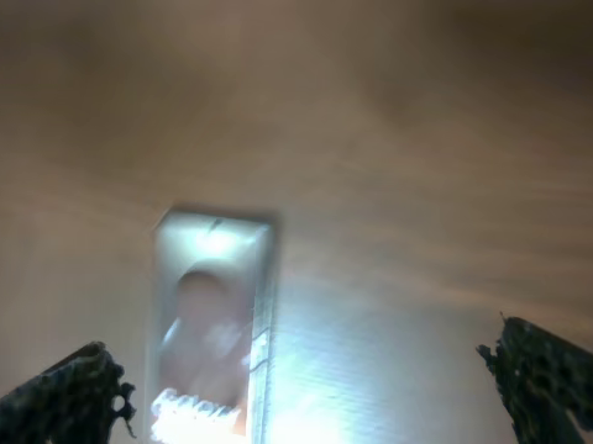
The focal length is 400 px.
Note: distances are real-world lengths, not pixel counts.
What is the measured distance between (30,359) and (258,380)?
184 millimetres

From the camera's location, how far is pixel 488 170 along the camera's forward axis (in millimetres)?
230

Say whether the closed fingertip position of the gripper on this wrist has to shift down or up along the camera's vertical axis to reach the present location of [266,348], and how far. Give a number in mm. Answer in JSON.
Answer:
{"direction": "down", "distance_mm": 49}

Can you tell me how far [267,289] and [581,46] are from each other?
0.743 feet

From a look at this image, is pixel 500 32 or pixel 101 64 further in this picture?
pixel 101 64

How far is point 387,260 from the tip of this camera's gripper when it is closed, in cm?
16.0

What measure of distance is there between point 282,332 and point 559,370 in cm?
20.1

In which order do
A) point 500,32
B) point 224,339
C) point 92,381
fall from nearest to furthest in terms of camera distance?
point 92,381 < point 500,32 < point 224,339

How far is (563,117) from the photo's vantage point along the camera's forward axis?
0.22 meters

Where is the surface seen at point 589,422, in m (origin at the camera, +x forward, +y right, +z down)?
(0.069, 0.051, 0.035)

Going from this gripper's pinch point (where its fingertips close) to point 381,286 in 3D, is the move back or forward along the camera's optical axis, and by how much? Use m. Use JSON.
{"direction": "forward", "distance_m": 0.151}

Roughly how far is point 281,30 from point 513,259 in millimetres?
195

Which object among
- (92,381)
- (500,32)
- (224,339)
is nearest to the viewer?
(92,381)

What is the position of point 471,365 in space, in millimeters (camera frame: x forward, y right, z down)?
(239, 104, 86)

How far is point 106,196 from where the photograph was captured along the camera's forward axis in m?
0.28

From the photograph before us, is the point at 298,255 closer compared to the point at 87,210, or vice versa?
the point at 298,255

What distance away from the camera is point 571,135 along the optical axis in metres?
0.22

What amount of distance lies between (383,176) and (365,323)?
3.60 inches

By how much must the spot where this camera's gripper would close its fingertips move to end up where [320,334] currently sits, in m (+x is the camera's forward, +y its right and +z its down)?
(0.161, 0.017, 0.038)

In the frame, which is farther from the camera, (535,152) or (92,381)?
(535,152)

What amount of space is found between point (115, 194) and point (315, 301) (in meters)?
0.16

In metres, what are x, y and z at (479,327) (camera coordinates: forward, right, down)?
(0.237, 0.108, 0.062)

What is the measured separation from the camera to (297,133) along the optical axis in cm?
24.9

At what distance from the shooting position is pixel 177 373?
279 mm

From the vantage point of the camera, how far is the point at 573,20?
0.22m

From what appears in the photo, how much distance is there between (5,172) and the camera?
0.29 m

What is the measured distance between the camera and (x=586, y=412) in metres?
0.07
